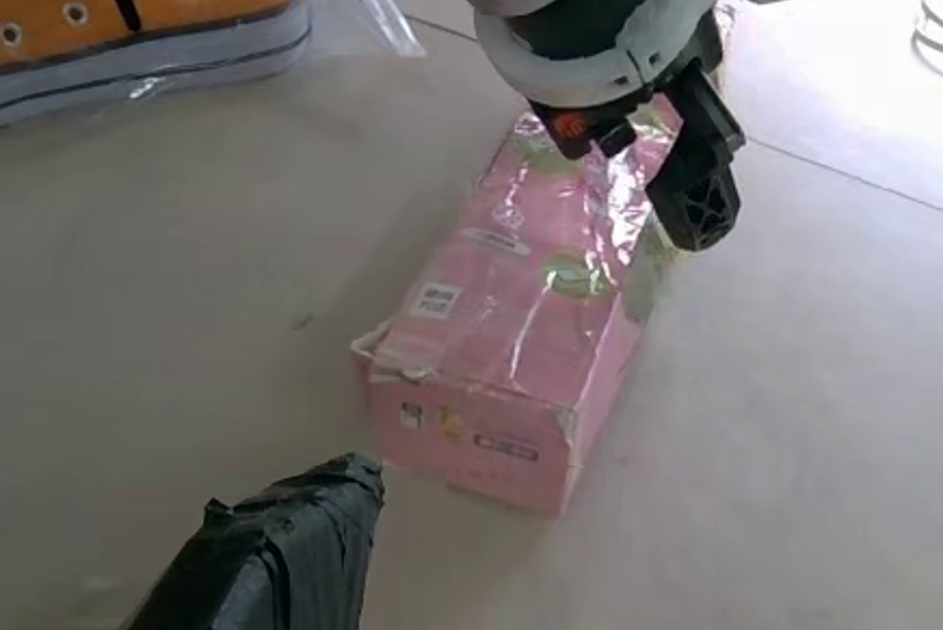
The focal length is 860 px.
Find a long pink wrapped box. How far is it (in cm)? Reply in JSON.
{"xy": [518, 323], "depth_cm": 22.8}
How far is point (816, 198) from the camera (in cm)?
34.6
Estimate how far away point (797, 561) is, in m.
0.24
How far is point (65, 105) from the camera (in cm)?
31.5
